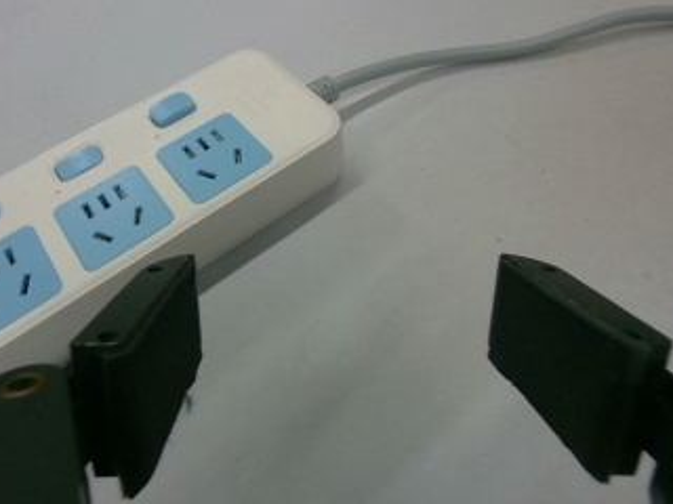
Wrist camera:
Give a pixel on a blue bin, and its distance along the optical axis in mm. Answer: I'd need a view that shows the blue bin, and this one doesn't.
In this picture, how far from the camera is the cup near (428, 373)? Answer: I can't find the cup in this picture.
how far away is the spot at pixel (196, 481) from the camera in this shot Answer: 140 millimetres
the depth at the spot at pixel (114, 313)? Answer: 72 millimetres
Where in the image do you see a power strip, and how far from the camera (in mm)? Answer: (118, 198), 161 millimetres
